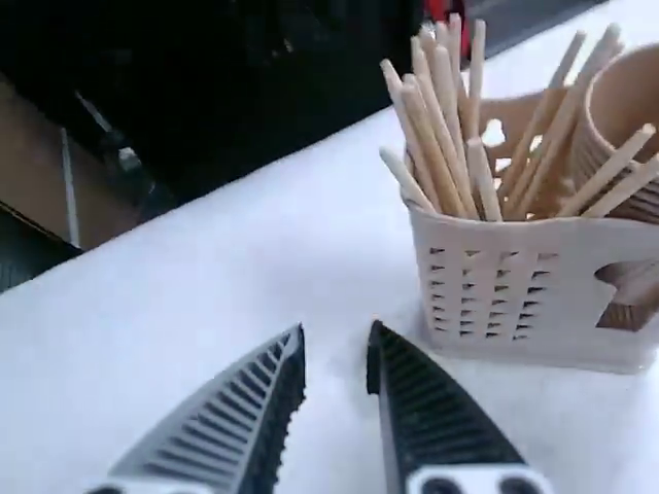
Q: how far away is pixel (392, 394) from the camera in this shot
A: 10.3 centimeters.
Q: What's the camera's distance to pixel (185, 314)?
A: 37.9 centimeters.
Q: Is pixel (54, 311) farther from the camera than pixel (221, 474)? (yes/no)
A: Yes.
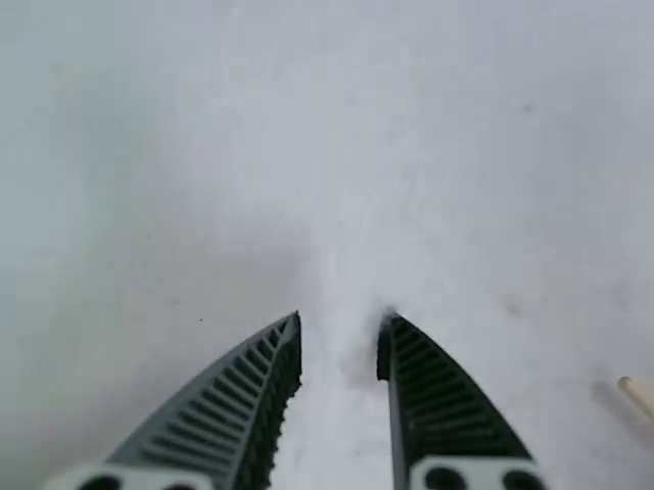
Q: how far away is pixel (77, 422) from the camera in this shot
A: 16.9 centimeters.
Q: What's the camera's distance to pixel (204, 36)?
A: 22.0 centimeters.
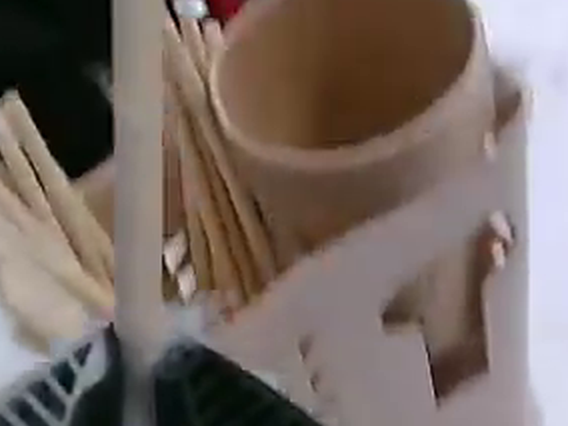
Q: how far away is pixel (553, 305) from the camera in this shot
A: 37.2 centimeters.
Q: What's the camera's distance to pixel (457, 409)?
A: 31.2 centimeters.
